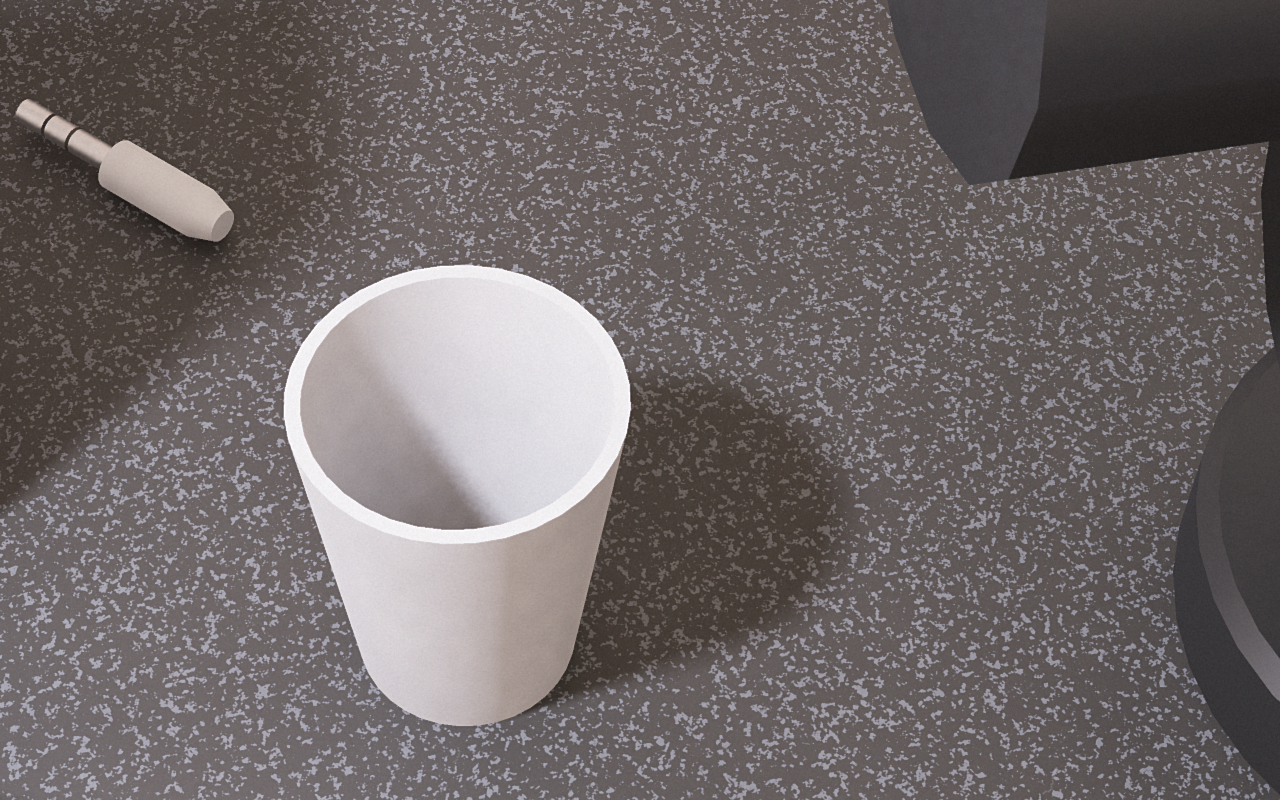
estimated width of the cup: 62 mm
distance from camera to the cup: 596 mm
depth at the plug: 667 mm
